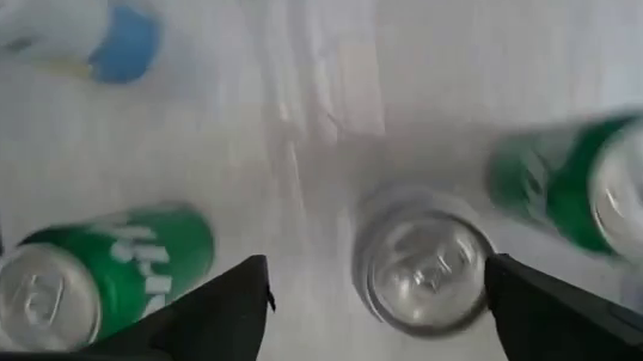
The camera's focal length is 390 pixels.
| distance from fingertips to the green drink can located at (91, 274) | 14 cm. |
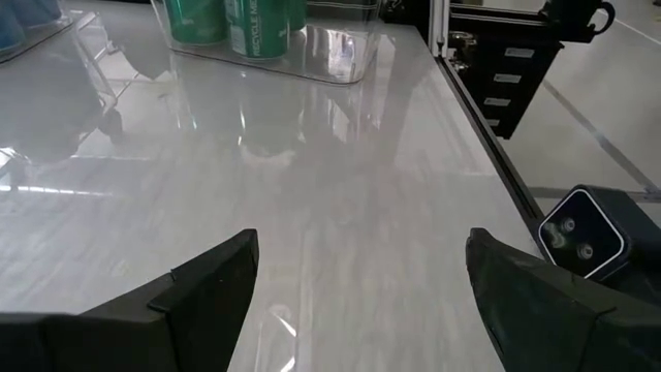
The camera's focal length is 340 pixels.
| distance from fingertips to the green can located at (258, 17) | 32 cm. |
